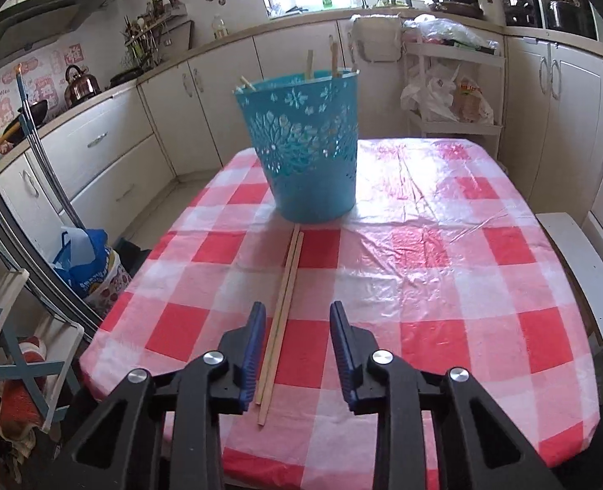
**What's the as-the-crow-flies distance from the surface at (259, 201) to the surface at (168, 391)?**
0.304 m

**What's the as-the-crow-flies distance from the surface at (181, 49) to the surface at (341, 212)?**
1.760 m

**What's the as-the-crow-flies distance from the surface at (267, 162) to the surface at (115, 107)?**
1.308 m

**So how far away from us is the surface at (376, 107) in this picture?**
0.962 m

